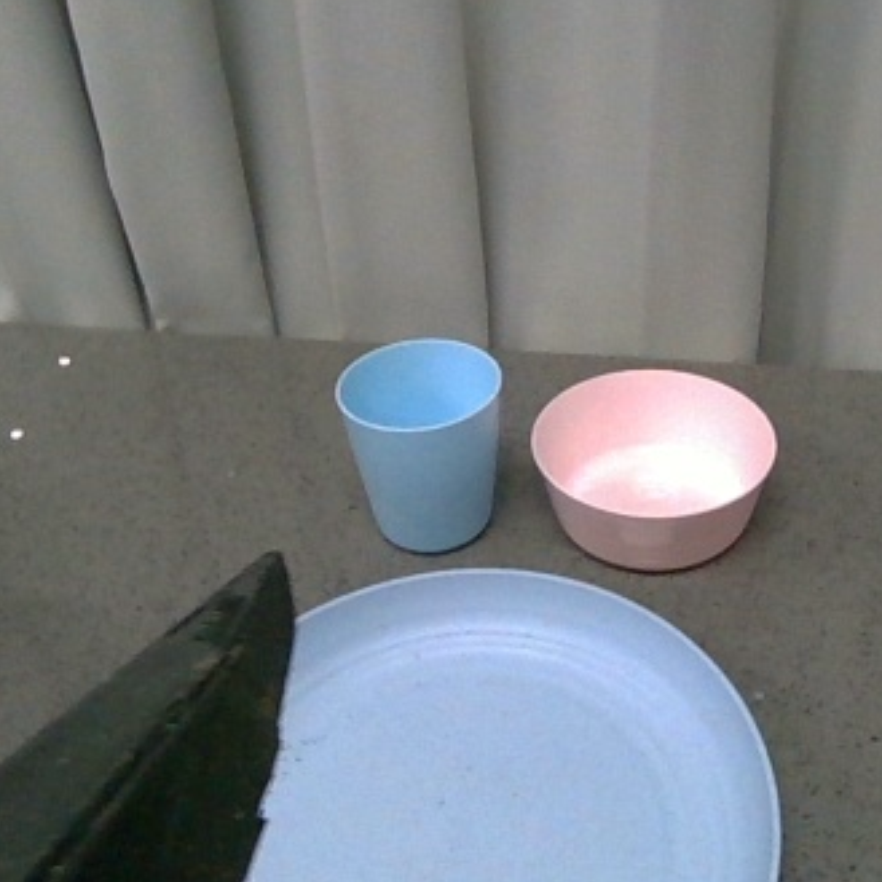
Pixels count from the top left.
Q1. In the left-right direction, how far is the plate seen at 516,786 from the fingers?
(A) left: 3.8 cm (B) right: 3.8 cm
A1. (A)

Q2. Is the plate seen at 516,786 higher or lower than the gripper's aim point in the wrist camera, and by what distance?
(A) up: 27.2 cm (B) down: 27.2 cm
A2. (B)

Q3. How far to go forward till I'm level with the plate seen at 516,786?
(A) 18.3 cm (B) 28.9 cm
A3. (A)

